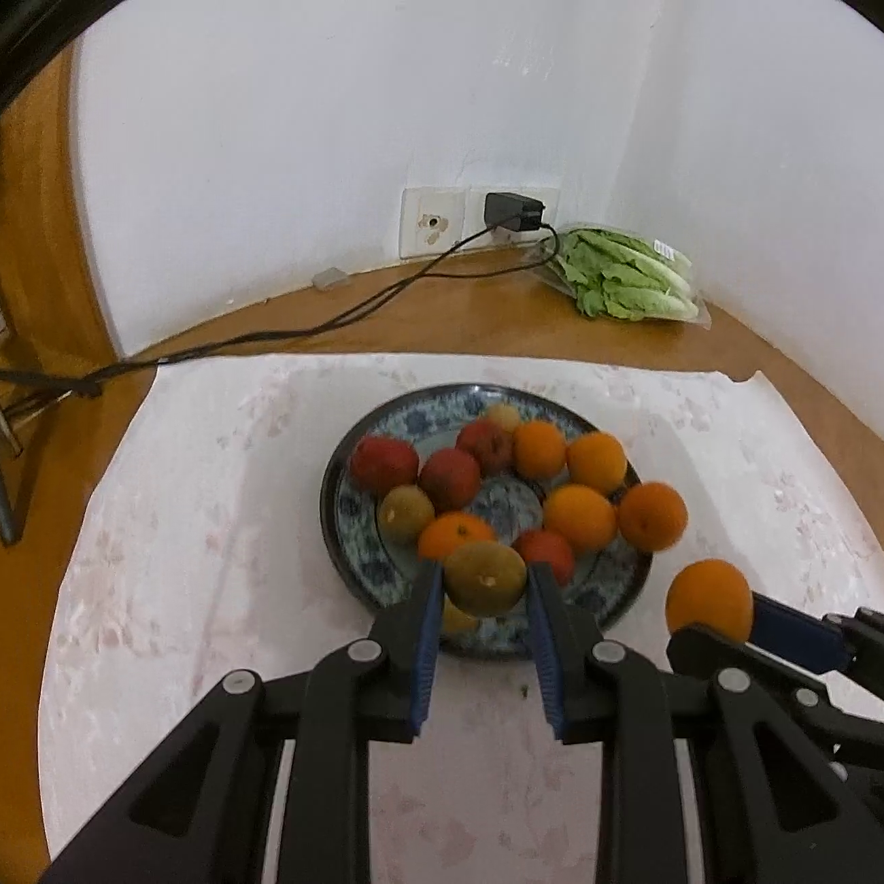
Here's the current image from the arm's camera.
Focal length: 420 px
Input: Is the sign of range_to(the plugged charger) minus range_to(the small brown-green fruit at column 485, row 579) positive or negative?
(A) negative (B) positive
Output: (B)
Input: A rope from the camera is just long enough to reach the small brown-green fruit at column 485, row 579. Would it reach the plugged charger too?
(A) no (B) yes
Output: (A)
